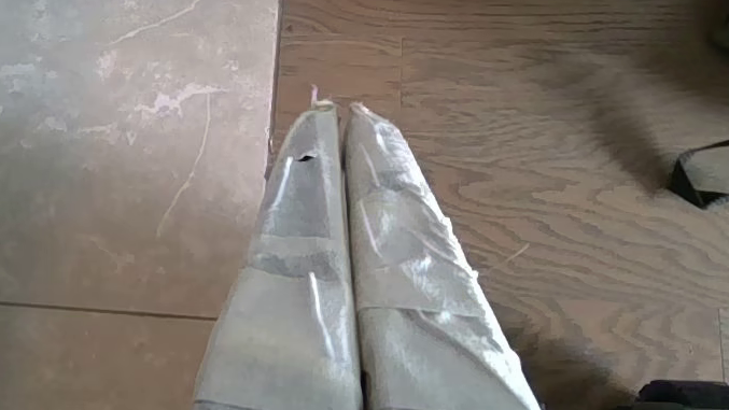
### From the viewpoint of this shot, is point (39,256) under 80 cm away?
Yes

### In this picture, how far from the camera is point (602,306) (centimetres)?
Approximately 70.9 cm

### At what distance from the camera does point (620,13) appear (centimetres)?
Approximately 76.9 cm

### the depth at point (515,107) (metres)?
Approximately 0.739 m

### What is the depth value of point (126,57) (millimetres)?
Approximately 705 mm

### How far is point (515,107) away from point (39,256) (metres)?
Approximately 0.500 m

